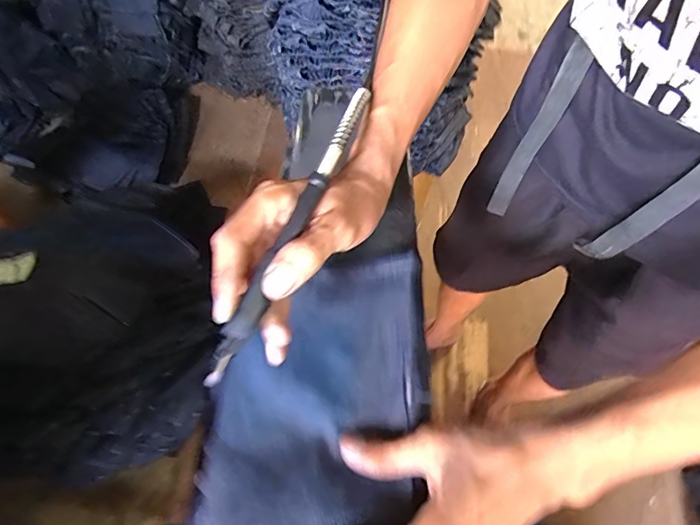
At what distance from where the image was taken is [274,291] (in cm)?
25.6

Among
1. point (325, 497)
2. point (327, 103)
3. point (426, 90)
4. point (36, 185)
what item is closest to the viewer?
point (325, 497)

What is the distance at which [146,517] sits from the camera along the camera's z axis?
1.14 metres

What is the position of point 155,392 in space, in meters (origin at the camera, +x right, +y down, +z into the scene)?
(-0.433, 0.288, 0.955)

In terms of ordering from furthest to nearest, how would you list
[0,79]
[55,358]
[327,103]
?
[0,79] > [55,358] > [327,103]

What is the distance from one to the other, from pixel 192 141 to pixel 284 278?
1.56 meters

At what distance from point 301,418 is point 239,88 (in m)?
1.69

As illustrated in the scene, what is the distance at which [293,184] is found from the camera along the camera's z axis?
0.29 m

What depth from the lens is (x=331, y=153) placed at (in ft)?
0.98

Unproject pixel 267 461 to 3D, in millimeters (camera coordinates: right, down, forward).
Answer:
(-59, 143, 309)

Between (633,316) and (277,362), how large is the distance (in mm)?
447

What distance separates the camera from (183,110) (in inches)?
65.20

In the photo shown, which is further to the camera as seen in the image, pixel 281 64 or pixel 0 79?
pixel 0 79

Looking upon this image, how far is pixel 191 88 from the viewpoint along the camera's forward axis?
5.846 ft

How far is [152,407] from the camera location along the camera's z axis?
0.96m

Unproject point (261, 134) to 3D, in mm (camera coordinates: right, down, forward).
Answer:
(-351, -504, 1699)

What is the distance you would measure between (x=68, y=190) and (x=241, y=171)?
615mm

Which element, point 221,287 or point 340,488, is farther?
point 340,488

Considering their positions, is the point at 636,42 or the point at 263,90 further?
the point at 263,90

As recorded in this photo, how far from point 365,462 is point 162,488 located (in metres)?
1.14

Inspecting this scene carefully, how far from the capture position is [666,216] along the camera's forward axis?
0.38 m

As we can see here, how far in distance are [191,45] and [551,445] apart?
73.14 inches

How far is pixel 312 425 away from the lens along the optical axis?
31.8 cm
